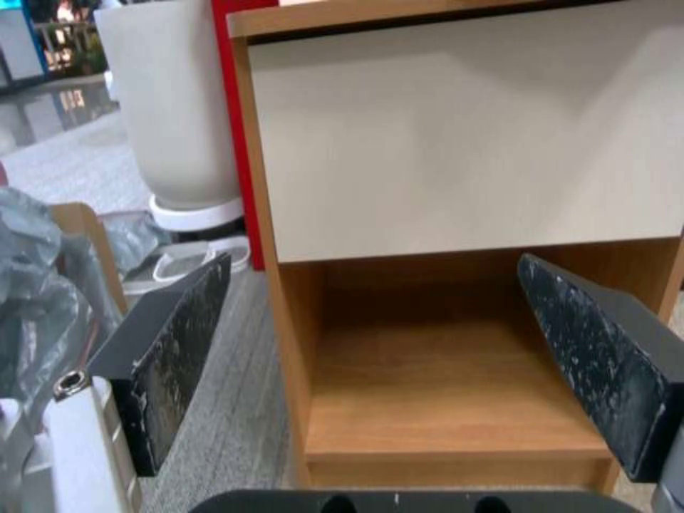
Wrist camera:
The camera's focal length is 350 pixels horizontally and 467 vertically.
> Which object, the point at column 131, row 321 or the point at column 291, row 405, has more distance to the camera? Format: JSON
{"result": "point at column 291, row 405"}
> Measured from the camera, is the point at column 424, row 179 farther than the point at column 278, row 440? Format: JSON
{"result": false}
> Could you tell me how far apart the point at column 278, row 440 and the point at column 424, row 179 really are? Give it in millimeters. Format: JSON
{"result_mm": 392}
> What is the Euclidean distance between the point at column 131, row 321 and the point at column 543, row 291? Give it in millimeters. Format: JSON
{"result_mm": 119}
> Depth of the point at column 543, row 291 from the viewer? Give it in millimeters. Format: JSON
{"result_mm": 108}
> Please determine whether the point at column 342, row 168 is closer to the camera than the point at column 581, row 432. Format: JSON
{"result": true}
